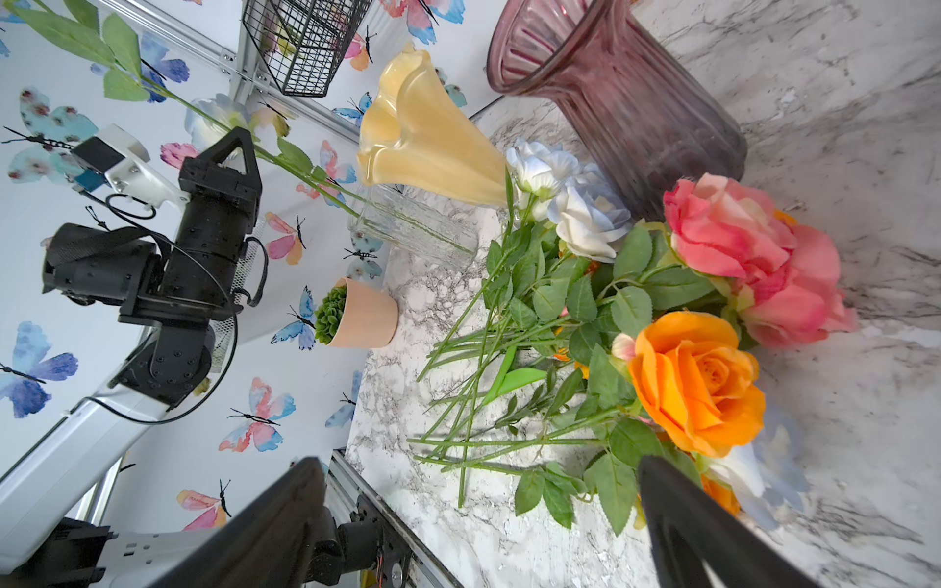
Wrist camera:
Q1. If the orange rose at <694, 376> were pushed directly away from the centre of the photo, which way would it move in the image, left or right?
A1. Right.

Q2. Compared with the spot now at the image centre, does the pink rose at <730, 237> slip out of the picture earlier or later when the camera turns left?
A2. Earlier.

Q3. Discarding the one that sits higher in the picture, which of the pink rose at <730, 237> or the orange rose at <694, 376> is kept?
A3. The orange rose.

